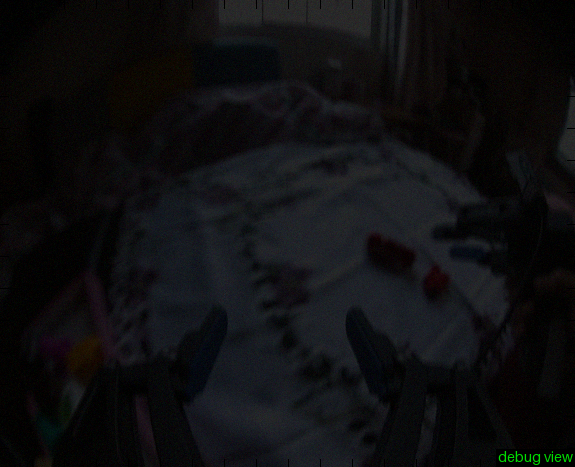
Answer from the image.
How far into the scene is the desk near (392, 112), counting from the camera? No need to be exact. Approx. 870 mm
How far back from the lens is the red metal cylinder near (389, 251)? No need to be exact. Approx. 266 mm
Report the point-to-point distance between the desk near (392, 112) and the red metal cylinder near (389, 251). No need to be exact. Approx. 1019 mm
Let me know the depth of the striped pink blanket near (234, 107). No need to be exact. Approx. 489 mm
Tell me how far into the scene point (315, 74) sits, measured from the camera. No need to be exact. Approx. 1013 mm
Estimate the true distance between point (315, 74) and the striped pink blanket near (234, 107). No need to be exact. Approx. 918 mm
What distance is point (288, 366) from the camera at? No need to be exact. Approx. 187 mm
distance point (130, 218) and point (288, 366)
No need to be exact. Approx. 353 mm
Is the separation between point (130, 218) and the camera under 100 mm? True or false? False
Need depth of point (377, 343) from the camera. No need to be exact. Approx. 82 mm
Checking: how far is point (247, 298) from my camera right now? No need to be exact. Approx. 237 mm
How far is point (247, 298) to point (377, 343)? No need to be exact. Approx. 175 mm
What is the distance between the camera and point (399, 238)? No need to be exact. Approx. 304 mm
